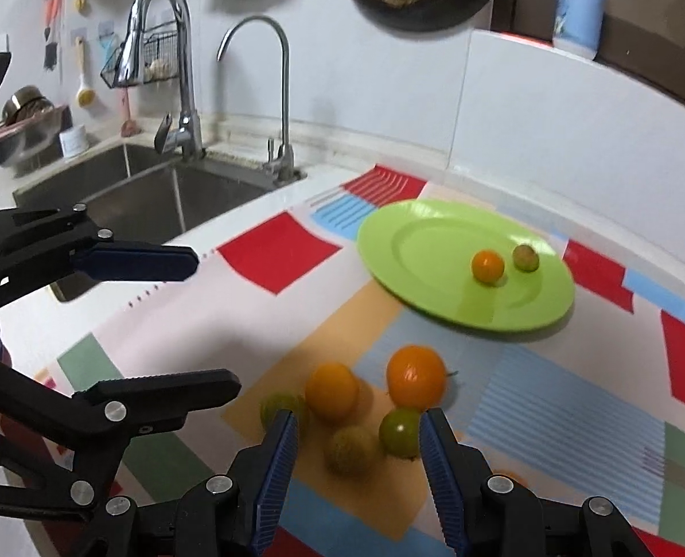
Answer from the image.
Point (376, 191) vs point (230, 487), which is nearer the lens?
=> Point (230, 487).
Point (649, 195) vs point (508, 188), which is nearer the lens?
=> Point (649, 195).
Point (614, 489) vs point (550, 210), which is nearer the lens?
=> Point (614, 489).
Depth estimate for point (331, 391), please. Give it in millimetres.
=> 183 millimeters.
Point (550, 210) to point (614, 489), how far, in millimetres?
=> 335 millimeters.
